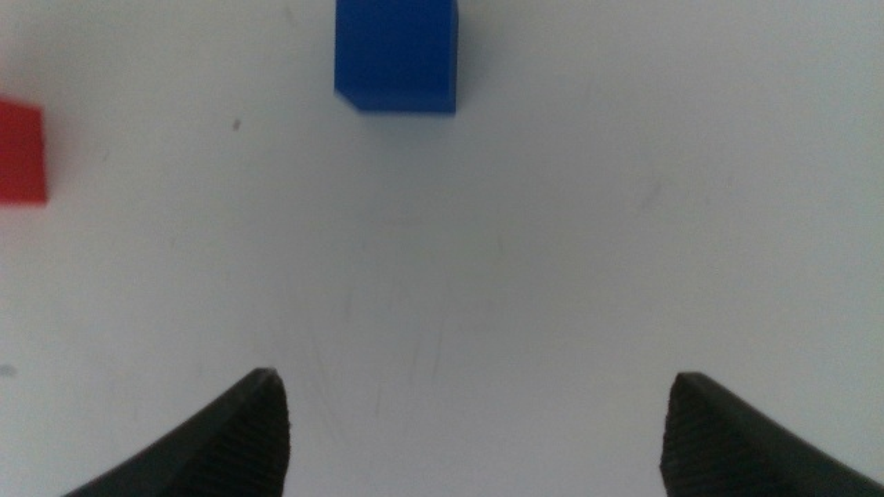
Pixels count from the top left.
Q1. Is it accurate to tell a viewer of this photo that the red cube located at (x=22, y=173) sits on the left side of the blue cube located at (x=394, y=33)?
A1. yes

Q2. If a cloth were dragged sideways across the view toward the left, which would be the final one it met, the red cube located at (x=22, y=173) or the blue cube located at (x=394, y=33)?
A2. the red cube

